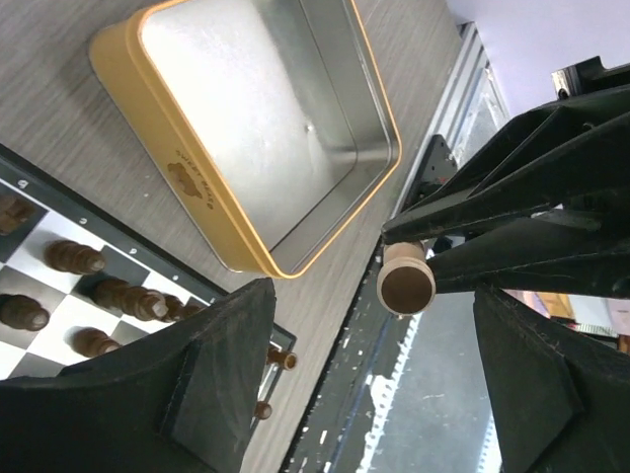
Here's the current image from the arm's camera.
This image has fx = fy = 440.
Q: Would cropping away the left half of this picture keep the dark pawn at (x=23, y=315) in view?
A: No.
Q: In the camera's view, shifting the gripper which way, left or right, would narrow the sideways gap to the dark pawn?
A: Left.
